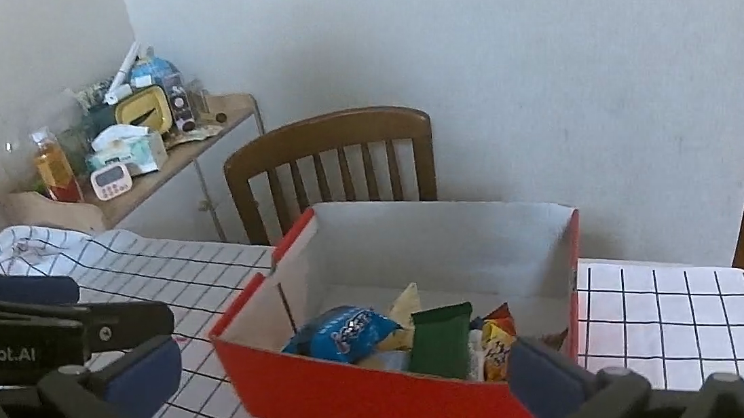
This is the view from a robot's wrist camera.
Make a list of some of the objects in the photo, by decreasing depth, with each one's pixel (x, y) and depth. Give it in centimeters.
- brown wooden chair: [314, 137], 107.5 cm
- tissue pack: [142, 152], 99.1 cm
- white digital timer: [108, 182], 92.5 cm
- yellow snack bag: [401, 311], 45.3 cm
- blue snack bag: [344, 334], 38.1 cm
- yellow snack bag: [497, 343], 37.4 cm
- green snack bag: [440, 348], 37.3 cm

